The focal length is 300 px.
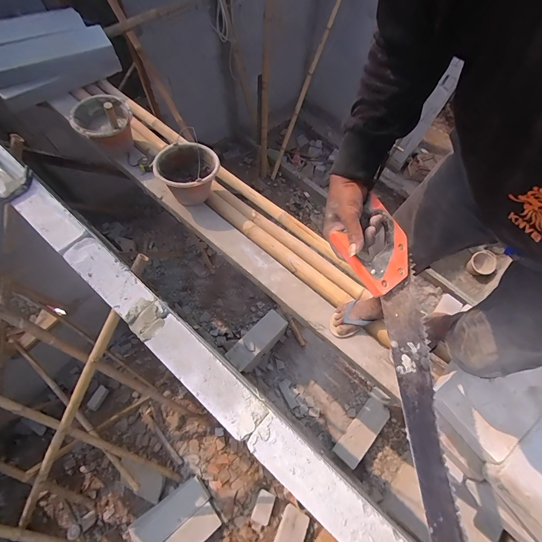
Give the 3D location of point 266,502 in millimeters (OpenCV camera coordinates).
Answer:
(-34, 1748, 2247)

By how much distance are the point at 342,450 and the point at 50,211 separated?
2.67 metres

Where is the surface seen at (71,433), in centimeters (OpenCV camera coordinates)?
(-117.8, 96.0, 175.7)

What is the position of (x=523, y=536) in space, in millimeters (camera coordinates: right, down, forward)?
(688, 723, 811)

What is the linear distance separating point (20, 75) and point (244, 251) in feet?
4.00

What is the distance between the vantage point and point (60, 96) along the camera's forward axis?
1455 mm

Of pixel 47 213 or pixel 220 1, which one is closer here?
pixel 47 213

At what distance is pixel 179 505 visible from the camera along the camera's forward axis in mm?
2236

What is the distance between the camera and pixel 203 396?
54.8 cm

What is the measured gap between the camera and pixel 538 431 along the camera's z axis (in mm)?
797

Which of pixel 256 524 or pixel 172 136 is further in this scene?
pixel 256 524

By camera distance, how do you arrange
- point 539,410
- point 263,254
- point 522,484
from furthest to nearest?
1. point 263,254
2. point 539,410
3. point 522,484

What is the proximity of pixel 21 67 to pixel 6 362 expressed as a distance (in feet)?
5.40

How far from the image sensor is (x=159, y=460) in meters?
2.40

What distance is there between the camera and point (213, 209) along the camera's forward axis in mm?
1321

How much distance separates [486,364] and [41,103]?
2012mm

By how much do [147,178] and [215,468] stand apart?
7.452ft

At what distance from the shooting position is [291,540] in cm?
212.8

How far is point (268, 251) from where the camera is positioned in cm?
124.9

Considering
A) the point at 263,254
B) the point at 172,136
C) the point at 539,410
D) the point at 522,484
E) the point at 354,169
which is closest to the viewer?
the point at 354,169

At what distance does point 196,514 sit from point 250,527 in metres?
0.41

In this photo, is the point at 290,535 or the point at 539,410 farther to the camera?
the point at 290,535

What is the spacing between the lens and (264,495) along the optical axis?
7.457ft
